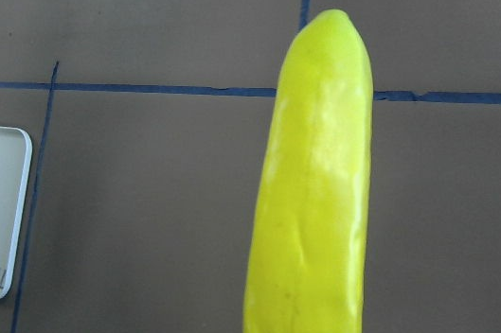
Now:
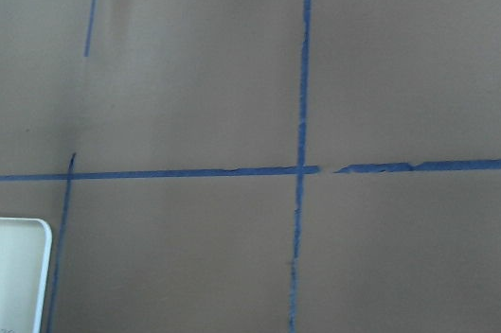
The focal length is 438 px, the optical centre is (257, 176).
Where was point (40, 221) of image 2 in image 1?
[20, 131]
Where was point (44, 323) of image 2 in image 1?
[23, 234]
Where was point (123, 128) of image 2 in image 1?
[109, 36]
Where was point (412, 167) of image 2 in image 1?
[415, 97]
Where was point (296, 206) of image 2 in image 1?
hidden
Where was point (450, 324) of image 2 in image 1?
[434, 264]
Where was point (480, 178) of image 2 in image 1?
[488, 113]
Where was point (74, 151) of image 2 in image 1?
[58, 60]
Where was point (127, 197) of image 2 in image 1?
[110, 111]
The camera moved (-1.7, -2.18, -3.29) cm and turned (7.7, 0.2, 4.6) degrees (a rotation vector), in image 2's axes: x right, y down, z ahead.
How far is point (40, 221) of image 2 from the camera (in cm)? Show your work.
Same point in image 1: (20, 131)
Lens distortion: small
With the camera's turn undone = (20, 131) rotated by (-7.7, -0.2, -4.6) degrees = (18, 209)
Disparity in x = 18 - 40 = -22 px
Pixels from centre = 18 - 257 = -239 px
Depth = (focal length * move right - pixels from centre * move ahead) / disparity = (438 * (-1.7) - (-239) * (-3.29)) / (-22) = (-744.6 - 786.31) / (-22) = -1530.91 / (-22) = 69.6 cm
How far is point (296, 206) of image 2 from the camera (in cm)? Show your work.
Same point in image 1: hidden, so can't triangulate
Depth by eye ≈ 52.1 cm
